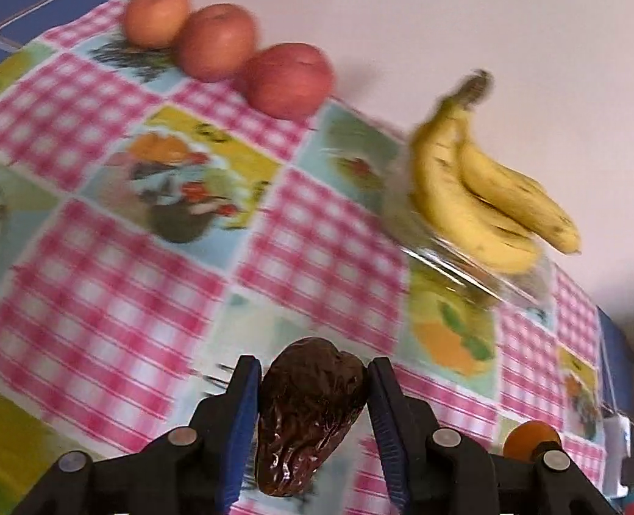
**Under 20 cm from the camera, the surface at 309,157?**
No.

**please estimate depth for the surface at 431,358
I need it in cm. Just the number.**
27.1

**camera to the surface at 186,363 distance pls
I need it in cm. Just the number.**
20.0

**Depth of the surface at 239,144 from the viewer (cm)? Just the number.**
29.0

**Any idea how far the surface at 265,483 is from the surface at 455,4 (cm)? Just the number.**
38.7

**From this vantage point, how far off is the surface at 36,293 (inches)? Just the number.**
6.8

